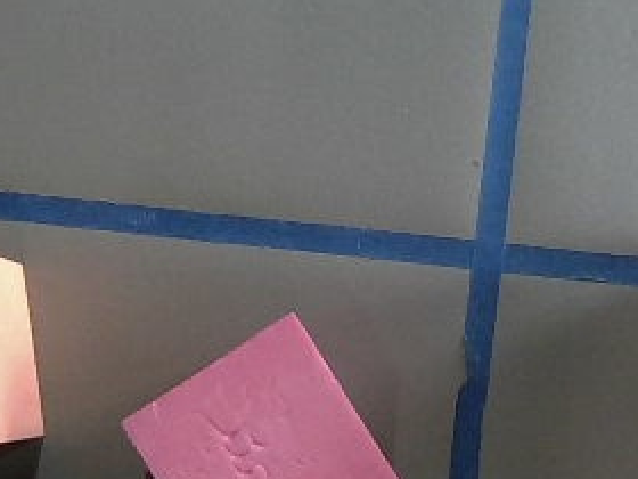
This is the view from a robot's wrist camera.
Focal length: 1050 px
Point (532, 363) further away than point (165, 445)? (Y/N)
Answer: Y
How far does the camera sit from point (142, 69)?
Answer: Looks like 37.6cm.
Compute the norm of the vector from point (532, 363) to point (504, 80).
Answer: I get 9.9cm.
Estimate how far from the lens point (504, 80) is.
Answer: It's roughly 37.4cm from the lens.
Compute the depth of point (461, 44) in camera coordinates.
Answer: Depth: 37.6cm.
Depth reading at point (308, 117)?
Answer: It's about 37.3cm away.
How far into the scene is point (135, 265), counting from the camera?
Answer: That's 36.7cm.
